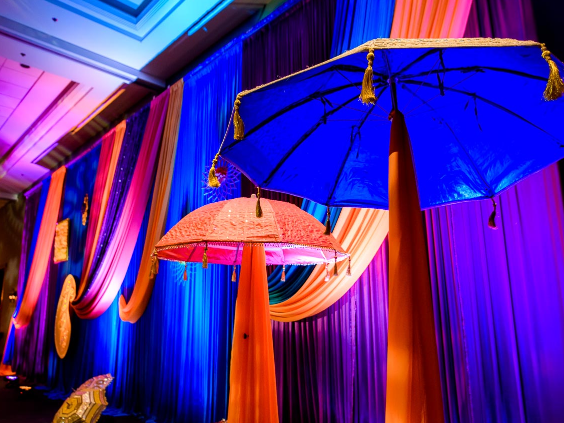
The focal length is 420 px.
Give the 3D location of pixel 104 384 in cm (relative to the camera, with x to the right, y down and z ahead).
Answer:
(-166, 162, 399)

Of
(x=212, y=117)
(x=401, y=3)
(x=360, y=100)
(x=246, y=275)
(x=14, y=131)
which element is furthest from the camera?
(x=14, y=131)

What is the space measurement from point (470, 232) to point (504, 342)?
24.8 inches

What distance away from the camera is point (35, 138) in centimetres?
788

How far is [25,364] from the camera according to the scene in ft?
28.5

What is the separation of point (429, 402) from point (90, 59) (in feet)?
18.6

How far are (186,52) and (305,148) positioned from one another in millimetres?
4164

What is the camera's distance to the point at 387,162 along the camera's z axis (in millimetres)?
1913

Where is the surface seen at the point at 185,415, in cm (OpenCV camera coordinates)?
(-96, 204, 419)

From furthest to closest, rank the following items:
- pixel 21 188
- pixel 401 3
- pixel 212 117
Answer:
pixel 21 188
pixel 212 117
pixel 401 3

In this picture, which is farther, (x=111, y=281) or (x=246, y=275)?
(x=111, y=281)

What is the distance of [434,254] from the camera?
2541 millimetres

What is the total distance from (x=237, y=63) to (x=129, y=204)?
2.20 meters

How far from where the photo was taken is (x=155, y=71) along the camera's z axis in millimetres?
5847

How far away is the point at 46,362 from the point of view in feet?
25.5

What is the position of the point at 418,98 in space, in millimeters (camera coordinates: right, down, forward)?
(540, -447, 1633)

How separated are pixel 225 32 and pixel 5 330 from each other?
394 inches

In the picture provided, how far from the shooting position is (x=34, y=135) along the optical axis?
7.80 meters

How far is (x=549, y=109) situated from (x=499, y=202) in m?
0.86

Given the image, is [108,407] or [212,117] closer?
[212,117]

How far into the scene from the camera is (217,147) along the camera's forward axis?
170 inches

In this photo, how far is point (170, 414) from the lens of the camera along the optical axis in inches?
173

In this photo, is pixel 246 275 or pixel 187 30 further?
pixel 187 30
